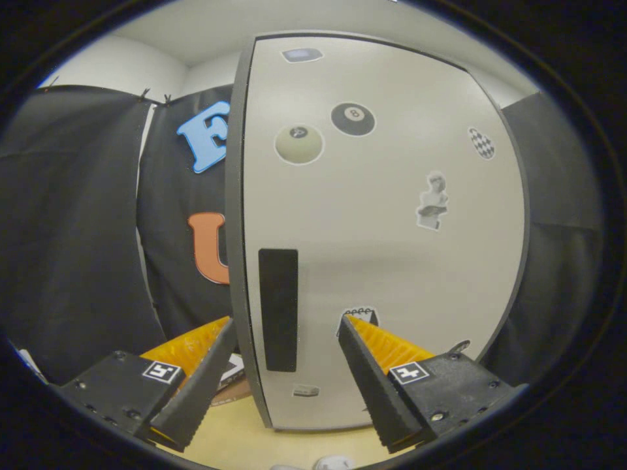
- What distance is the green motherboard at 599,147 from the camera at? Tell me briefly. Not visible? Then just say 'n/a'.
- n/a
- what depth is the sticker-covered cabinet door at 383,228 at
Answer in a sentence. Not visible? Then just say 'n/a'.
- Relative to the camera, the sticker-covered cabinet door at 383,228 sits at a depth of 18.8 cm.
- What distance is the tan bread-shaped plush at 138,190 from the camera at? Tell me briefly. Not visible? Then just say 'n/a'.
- n/a
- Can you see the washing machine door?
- No
